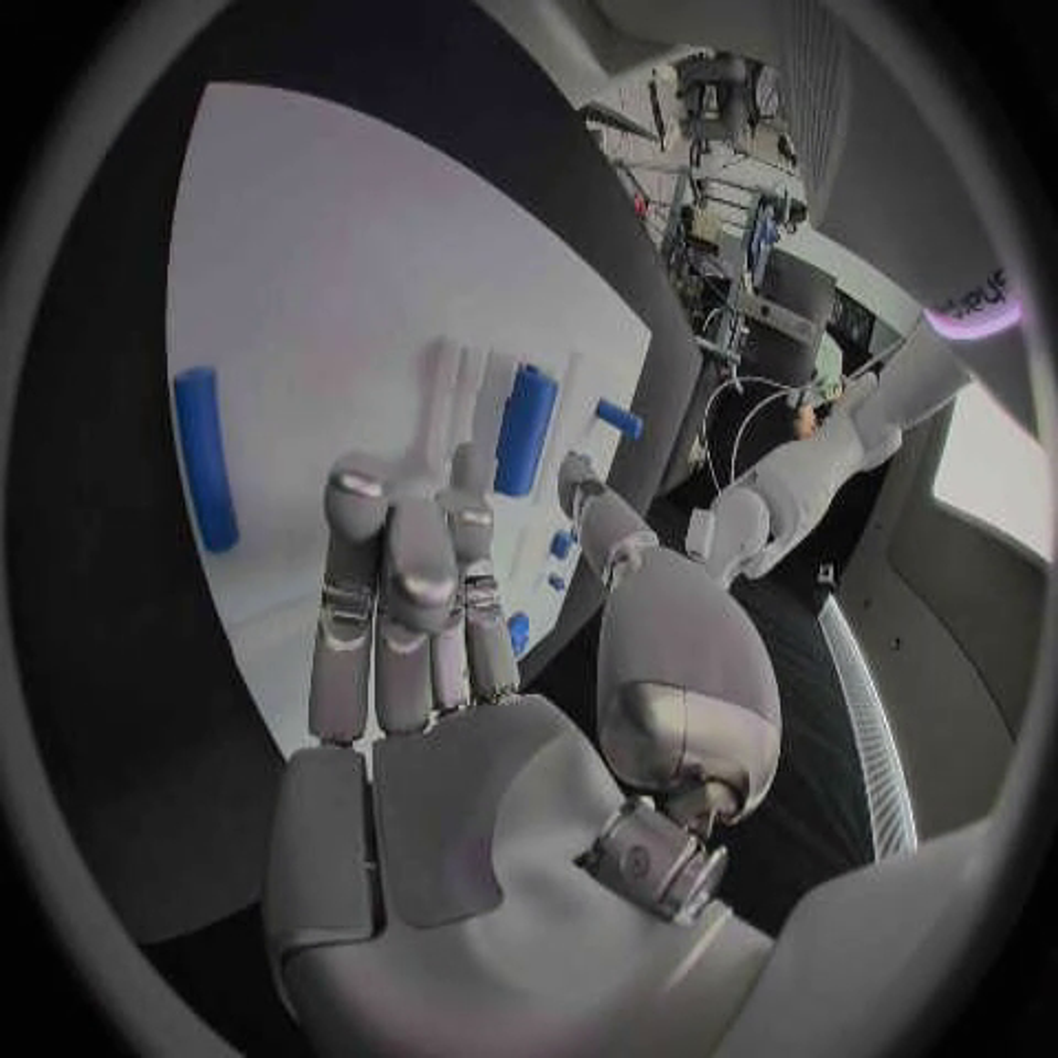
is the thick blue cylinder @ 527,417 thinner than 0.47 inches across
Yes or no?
no

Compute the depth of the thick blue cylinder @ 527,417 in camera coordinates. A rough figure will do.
Looking through the camera, the thick blue cylinder @ 527,417 is about 6 inches away.

